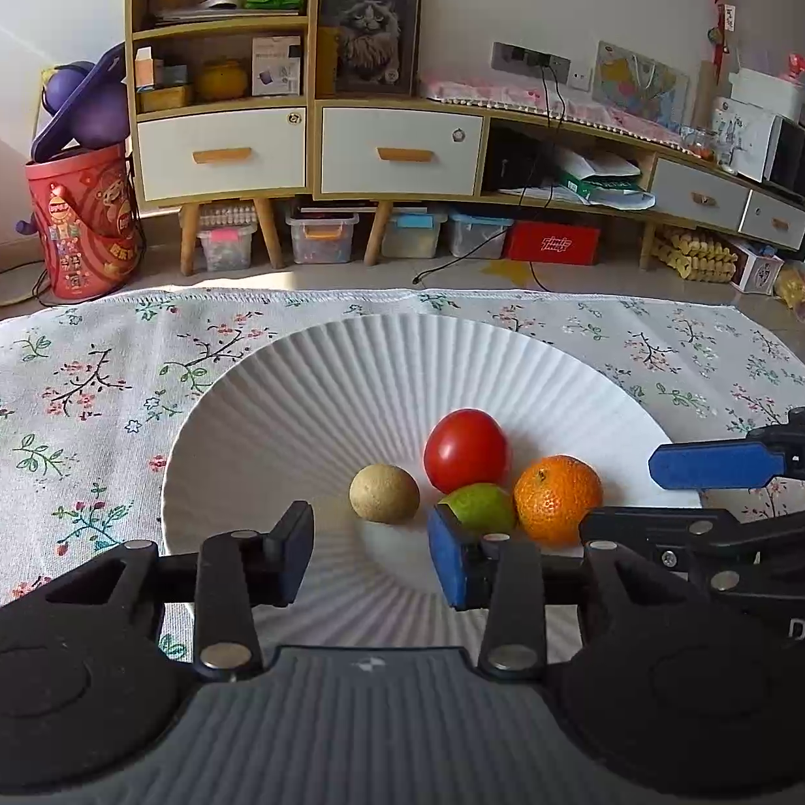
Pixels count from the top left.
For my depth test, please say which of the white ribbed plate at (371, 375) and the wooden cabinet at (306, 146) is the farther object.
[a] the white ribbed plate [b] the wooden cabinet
[b] the wooden cabinet
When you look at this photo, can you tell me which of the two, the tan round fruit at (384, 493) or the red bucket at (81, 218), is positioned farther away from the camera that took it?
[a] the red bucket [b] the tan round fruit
[a] the red bucket
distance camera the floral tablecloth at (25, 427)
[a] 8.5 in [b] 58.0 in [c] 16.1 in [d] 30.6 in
[a] 8.5 in
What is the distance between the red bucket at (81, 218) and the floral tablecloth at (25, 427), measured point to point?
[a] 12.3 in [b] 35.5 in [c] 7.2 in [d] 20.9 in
[b] 35.5 in
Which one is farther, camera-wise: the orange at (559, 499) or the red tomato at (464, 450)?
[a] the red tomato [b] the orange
[a] the red tomato
